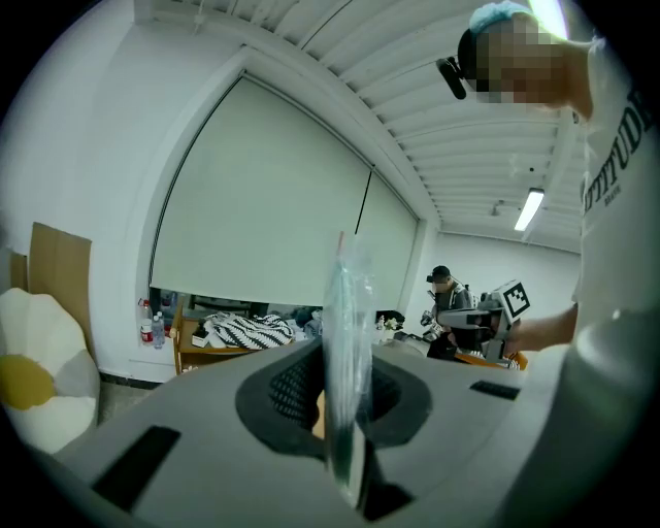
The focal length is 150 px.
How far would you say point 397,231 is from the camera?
2.486 metres

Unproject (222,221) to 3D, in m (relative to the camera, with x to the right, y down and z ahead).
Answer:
(-0.765, -0.311, 0.968)

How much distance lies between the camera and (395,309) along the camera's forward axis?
2.981 m

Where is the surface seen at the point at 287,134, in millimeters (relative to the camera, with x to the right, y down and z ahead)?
(-367, -1141, 1107)

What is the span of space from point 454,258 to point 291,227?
371.8cm

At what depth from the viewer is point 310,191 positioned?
1.368 metres

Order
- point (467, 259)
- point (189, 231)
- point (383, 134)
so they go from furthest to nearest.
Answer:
1. point (467, 259)
2. point (383, 134)
3. point (189, 231)

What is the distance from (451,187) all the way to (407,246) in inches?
52.55

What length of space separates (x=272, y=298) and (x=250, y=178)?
1004 mm

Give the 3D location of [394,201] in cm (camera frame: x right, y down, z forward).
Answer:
(104.7, -101.0, 229.0)

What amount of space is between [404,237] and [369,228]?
3.680ft

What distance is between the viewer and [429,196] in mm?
2524

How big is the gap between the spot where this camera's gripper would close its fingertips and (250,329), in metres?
0.977

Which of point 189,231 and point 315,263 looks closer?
point 189,231

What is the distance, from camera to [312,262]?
60.07 inches

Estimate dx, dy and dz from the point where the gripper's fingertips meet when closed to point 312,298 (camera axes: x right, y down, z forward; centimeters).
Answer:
(-17.7, 30.5, 149.2)

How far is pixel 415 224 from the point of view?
293.3cm

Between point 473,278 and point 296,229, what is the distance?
3.810m

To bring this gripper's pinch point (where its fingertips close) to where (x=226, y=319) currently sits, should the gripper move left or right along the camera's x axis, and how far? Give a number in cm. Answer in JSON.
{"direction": "left", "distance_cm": 62.9}

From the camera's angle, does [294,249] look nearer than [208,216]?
No

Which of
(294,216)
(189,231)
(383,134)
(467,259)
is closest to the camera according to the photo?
(189,231)

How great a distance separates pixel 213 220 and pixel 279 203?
1.739 ft

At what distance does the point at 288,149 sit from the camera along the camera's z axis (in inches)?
45.18

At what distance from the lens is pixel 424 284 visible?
324.5 cm

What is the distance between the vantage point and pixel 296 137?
1164 mm

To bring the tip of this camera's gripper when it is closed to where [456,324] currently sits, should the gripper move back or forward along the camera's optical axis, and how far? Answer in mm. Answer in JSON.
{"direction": "forward", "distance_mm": 136}

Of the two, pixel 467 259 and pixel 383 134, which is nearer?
pixel 383 134
